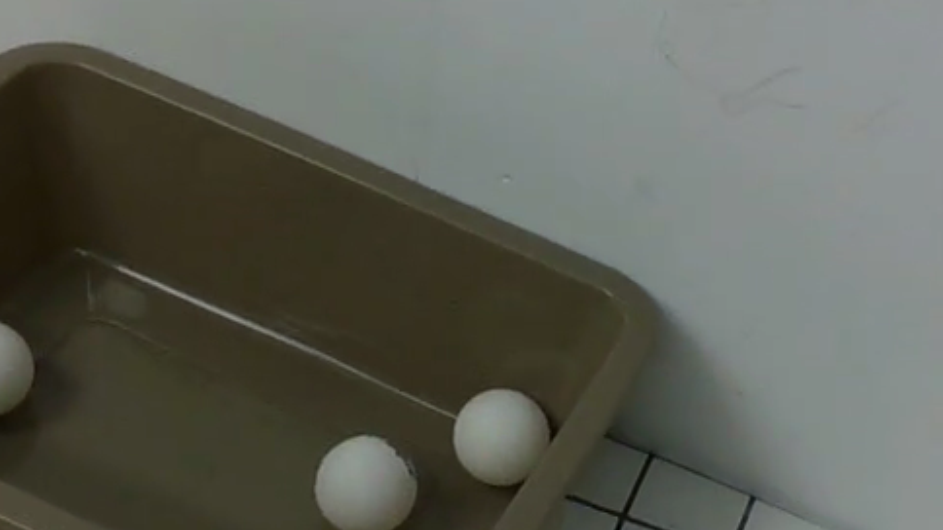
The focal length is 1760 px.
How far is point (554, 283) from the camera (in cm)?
72.1
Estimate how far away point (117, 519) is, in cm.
71.2
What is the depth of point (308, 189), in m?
0.743
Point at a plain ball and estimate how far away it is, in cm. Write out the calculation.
Position in the image: (369, 476)
Opposite edges: (328, 452), (400, 524)
Span in the image = √((400 − 328)² + (524 − 452)²) = 102 px
Actual span ≈ 4.0 cm
Depth = focal length × actual span / span in the image = 1760 × 4.0 / 102 = 69.0 cm
